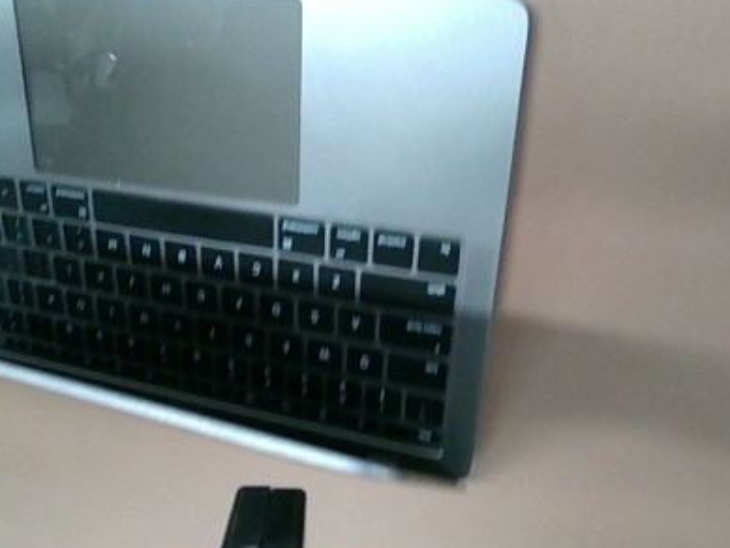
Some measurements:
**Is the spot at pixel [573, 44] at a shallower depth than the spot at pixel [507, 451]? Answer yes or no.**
yes

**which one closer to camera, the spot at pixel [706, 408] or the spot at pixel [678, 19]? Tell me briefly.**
The spot at pixel [678, 19] is closer.

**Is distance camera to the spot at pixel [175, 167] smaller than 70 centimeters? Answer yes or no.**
yes

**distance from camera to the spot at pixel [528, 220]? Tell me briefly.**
It's 28.6 centimeters away.

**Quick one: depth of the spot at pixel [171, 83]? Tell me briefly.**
Maybe 29.6 centimeters.

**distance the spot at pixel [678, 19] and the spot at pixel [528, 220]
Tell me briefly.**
Roughly 8.6 centimeters in a straight line.

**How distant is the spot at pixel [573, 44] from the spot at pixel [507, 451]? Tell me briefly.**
It comes to 17.5 centimeters.

